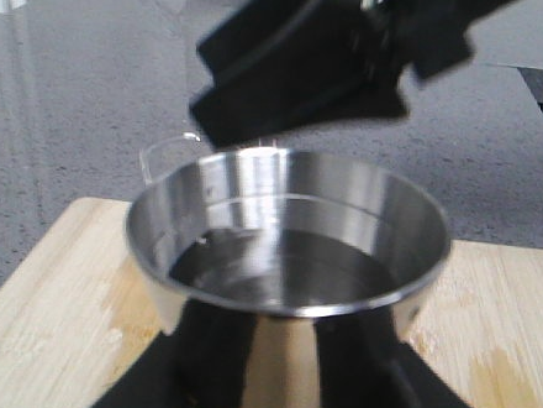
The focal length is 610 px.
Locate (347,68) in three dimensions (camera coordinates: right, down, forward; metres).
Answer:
(0.026, -0.046, 0.205)

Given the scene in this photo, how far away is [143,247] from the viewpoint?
0.091m

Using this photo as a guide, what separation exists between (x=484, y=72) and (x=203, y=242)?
61.5 cm

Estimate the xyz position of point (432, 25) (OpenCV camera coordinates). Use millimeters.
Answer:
(50, -55, 187)

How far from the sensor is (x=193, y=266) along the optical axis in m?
0.106

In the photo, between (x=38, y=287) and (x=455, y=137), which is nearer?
(x=38, y=287)

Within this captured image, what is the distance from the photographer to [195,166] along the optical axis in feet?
0.331

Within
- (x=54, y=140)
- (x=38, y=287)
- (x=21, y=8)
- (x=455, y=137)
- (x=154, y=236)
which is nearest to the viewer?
(x=154, y=236)

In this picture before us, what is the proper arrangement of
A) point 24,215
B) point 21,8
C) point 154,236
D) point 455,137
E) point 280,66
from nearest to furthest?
point 154,236 < point 280,66 < point 24,215 < point 455,137 < point 21,8

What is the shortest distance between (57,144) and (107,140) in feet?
0.117

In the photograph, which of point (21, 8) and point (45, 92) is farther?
point (21, 8)

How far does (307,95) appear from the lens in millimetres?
211

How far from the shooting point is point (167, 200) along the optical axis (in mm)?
98

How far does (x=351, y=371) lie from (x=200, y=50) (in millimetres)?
231

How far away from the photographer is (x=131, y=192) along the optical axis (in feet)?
1.304

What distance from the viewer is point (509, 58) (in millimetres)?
701

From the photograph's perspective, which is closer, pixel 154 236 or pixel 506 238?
pixel 154 236

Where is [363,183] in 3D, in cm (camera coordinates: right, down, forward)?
(1.6, -0.4, 10.5)

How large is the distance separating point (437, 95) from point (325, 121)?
407 mm

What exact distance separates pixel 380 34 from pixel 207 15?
0.634m

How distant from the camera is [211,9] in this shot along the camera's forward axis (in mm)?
811

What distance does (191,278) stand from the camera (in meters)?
0.105
